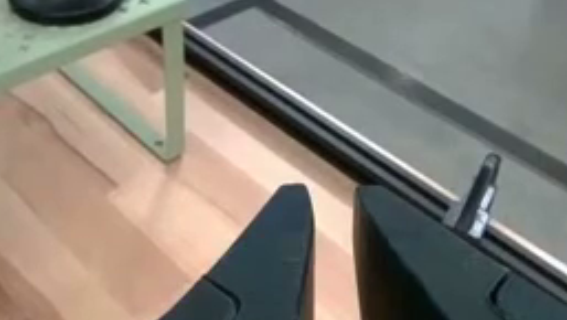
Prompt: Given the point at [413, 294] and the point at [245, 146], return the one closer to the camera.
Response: The point at [413, 294]

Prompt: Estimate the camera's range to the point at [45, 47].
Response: 38.3 cm

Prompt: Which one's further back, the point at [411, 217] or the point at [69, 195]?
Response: The point at [69, 195]

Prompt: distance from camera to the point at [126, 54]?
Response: 61.5 cm

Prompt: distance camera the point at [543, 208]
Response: 169.1 cm

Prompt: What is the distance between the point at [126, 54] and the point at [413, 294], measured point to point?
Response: 56.8 cm

